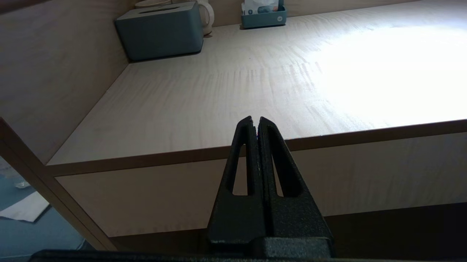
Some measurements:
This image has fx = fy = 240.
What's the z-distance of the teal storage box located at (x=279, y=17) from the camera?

0.612 metres

